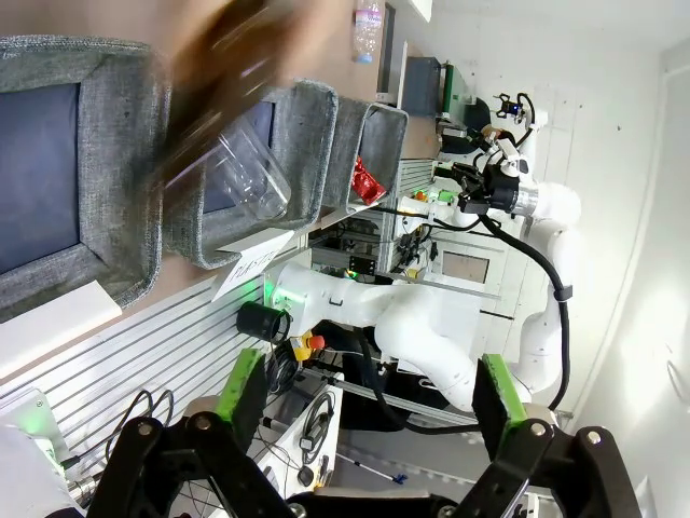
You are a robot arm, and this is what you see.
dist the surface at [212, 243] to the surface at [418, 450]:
3.14 m
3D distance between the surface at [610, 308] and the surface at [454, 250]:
1.44 m
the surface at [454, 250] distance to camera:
2.90 m
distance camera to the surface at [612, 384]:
2.50 m
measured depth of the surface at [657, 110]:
2.13 m
